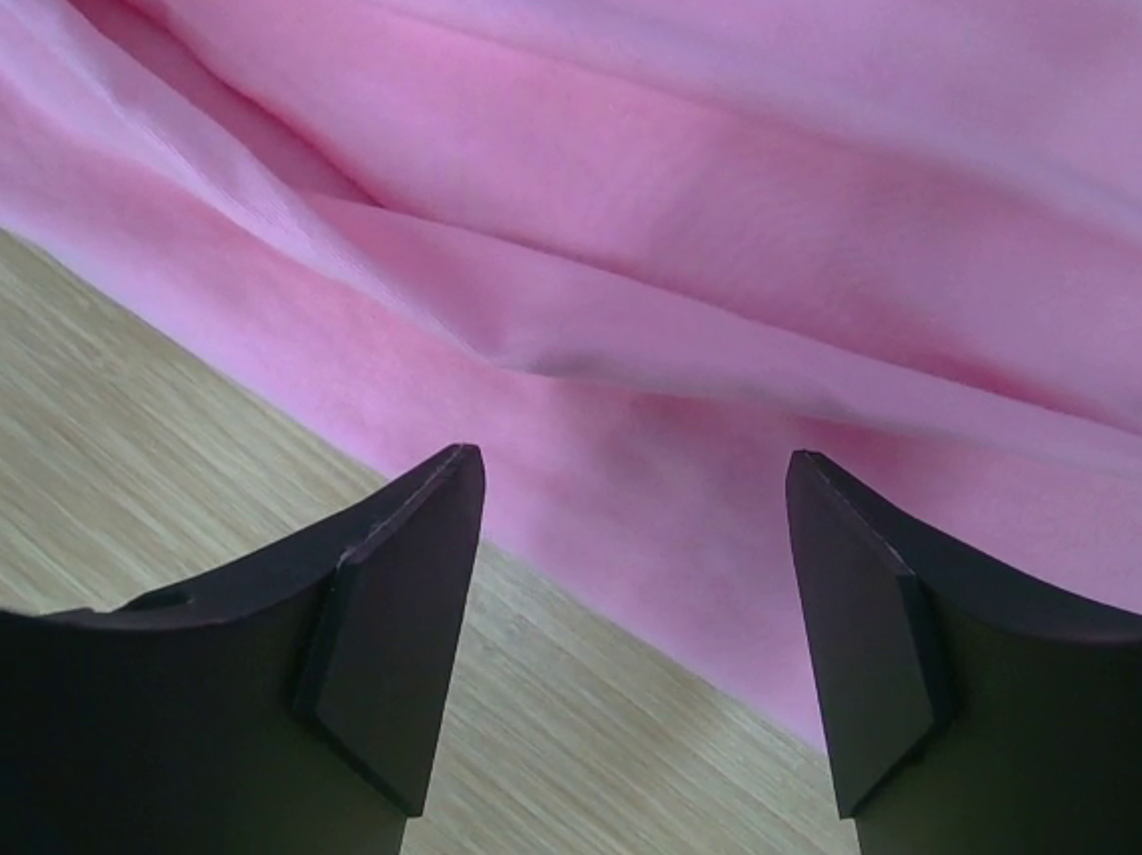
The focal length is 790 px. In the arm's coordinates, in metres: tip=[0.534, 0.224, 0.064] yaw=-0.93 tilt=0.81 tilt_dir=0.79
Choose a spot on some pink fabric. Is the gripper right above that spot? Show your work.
Pink fabric: at (644, 195)
Spot straight below the gripper: (659, 434)
Error right in the image ~ -0.003 m
Error up in the image ~ 0.056 m
Image right, in the arm's axes = (cos(yaw), sin(yaw)) = (cos(-0.93), sin(-0.93)) = (0.598, -0.802)
Image up, in the arm's axes = (-sin(yaw), cos(yaw)) = (0.802, 0.598)
Move = error right * image right + error up * image up = -0.003 * (0.598, -0.802) + 0.056 * (0.802, 0.598) = (0.043, 0.036) m
Target = tip + move = (0.534, 0.224) + (0.043, 0.036) = (0.577, 0.260) m
Length of the move = sqrt(0.043**2 + 0.036**2) = 0.056 m
Lined up (within 0.02 m)? 0.056 >= 0.02, so no
